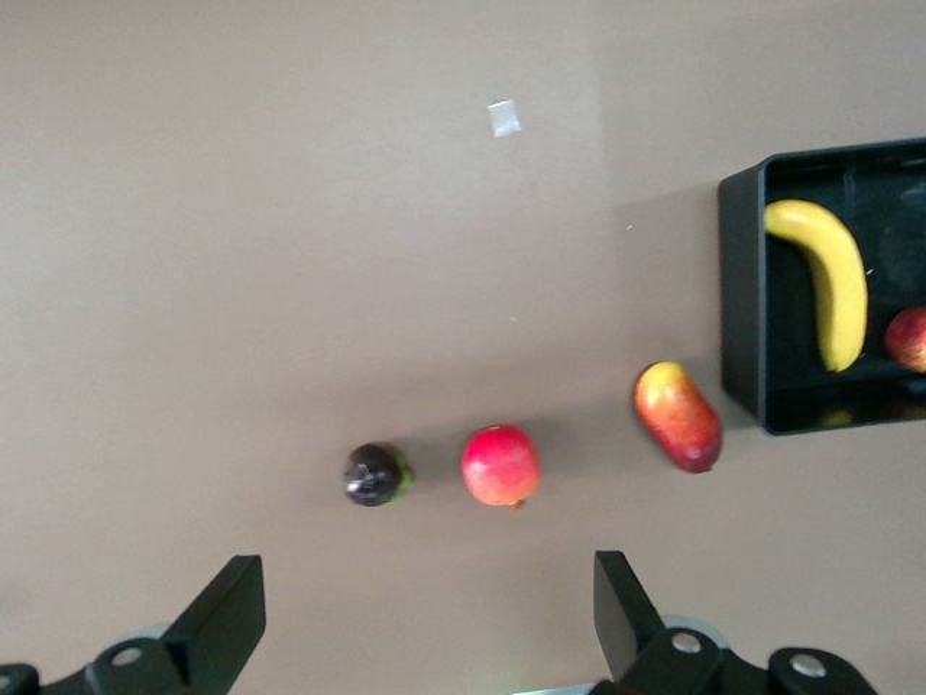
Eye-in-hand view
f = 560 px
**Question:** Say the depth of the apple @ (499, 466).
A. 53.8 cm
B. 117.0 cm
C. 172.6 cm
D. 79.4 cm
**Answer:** A

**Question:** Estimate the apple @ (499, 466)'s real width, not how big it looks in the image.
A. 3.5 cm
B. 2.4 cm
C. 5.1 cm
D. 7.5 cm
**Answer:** D

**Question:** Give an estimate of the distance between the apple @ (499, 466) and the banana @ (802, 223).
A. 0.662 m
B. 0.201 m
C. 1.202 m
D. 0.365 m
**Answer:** D

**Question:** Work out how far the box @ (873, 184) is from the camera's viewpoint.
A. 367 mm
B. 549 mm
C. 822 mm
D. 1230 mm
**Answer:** B

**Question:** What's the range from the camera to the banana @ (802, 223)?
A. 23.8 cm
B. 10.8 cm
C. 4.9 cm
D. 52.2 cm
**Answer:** D

